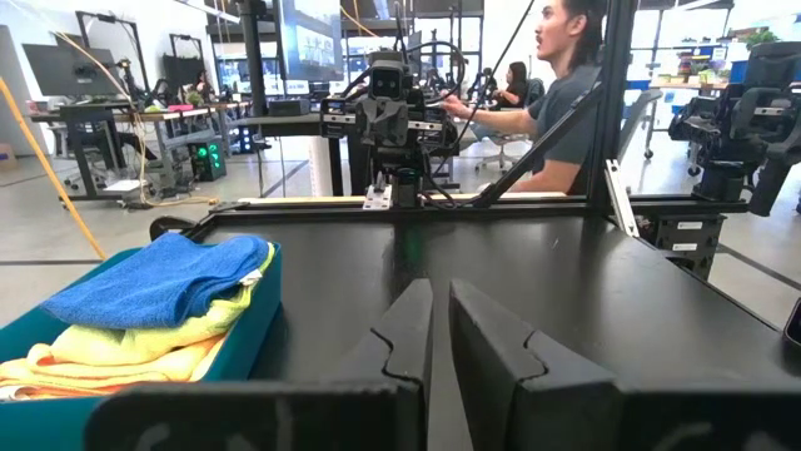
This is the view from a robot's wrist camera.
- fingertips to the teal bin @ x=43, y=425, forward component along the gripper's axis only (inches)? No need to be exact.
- 4 inches
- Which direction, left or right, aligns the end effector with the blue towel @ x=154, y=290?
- Left
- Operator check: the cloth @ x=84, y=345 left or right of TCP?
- Left
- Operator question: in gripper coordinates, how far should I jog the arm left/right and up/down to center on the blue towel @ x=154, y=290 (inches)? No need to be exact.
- 8 inches left / 4 inches down
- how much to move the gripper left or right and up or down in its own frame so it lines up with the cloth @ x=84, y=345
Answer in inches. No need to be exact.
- 10 inches left / 5 inches down
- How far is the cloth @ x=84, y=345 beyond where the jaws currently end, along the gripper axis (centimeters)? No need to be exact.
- 16 centimeters
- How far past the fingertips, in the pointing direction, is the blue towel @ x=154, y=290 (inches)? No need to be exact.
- 7 inches
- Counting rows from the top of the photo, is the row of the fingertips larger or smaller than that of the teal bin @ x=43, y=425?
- Smaller
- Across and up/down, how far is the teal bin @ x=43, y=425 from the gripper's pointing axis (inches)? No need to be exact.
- 9 inches left / 6 inches down
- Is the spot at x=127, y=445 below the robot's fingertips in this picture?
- Yes
